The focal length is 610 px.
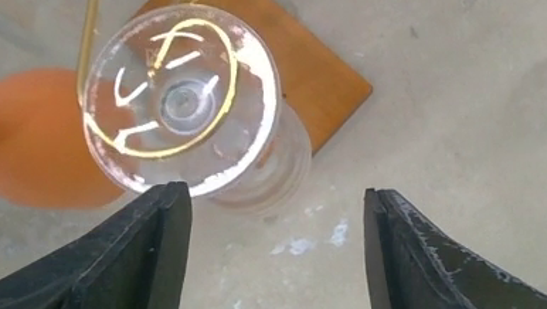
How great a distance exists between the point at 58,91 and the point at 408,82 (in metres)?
0.332

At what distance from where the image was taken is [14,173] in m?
0.300

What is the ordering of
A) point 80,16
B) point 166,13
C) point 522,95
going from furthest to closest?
1. point 80,16
2. point 522,95
3. point 166,13

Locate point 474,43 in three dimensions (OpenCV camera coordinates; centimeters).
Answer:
(18.2, -10.1, 53.8)

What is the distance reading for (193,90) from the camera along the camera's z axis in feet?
0.710

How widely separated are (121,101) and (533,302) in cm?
16.8

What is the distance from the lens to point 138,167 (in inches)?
8.43

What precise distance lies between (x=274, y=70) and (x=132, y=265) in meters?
0.116

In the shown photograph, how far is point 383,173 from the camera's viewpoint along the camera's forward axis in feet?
1.758

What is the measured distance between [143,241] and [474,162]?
455 mm

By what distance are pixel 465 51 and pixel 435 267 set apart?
0.483 m

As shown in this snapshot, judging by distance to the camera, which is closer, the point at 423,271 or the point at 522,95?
the point at 423,271

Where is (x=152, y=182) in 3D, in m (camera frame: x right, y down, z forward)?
(-0.041, 0.009, 0.212)

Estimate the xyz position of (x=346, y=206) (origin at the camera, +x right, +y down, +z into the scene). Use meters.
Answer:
(0.064, 0.044, 0.537)

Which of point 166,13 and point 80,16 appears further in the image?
point 80,16

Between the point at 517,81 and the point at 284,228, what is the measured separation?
0.244m

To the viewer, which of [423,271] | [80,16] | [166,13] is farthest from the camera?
[80,16]

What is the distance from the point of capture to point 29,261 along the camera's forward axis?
57.6 cm

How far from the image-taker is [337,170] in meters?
0.542

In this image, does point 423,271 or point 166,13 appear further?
point 166,13

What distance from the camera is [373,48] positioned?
1.809ft

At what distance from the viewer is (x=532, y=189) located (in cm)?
51.5

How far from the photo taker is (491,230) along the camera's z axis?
0.516 metres
